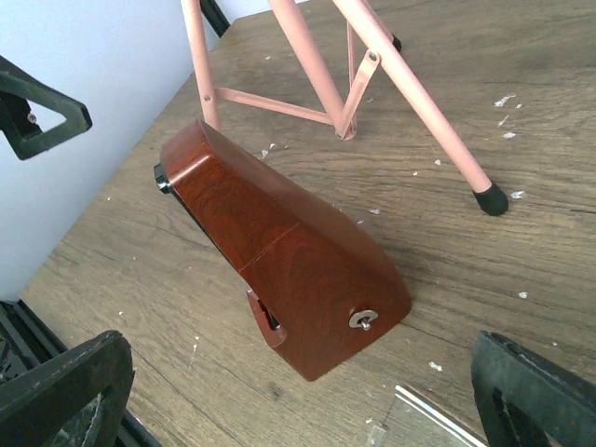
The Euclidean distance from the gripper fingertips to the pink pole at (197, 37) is 27 centimeters.
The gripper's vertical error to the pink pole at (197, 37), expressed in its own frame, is 8 centimeters up.
